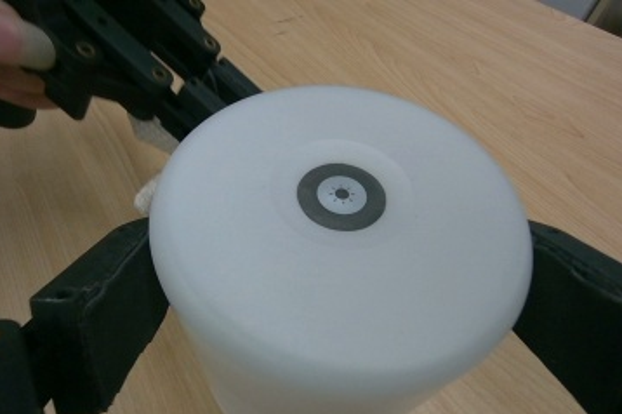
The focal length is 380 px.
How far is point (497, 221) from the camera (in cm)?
7.4
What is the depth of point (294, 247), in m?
0.069
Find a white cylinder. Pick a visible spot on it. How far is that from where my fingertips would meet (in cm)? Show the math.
Where the fingertips would meet: at (326, 237), depth ≈ 11.2 cm
White cylinder: at (341, 251), depth ≈ 6.8 cm
Ahead = object depth - fingertip depth = 6.8 - 11.2 = -4.4 cm
Right of the fingertips ≈ -0.1 cm
Down from the fingertips ≈ -0.1 cm
Total distance = √(ahead² + right² + down²) = √((-4.4)² + (-0.1)² + (-0.1)²) = 4.4 cm
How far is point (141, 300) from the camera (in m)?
0.076
